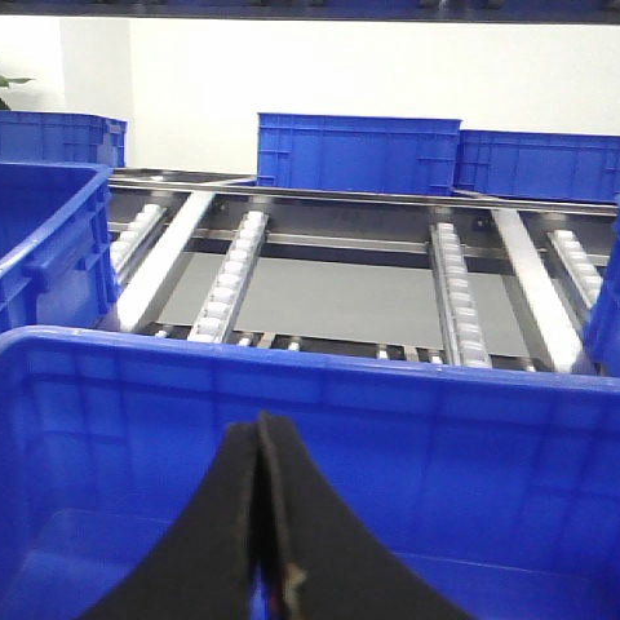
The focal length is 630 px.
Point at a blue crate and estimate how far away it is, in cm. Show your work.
Position in the image: (344, 154)
Edges: (259, 151), (455, 157)
Size in pixels = √((455 − 259)² + (157 − 151)²) = 196 px
Real size ≈ 36.6 cm
Distance from the camera = focal length × real size ÷ size in pixels = 630 × 36.6 ÷ 196 = 117.6 cm
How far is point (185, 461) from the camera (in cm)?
43.0
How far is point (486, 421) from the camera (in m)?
0.371
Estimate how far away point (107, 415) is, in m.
0.421
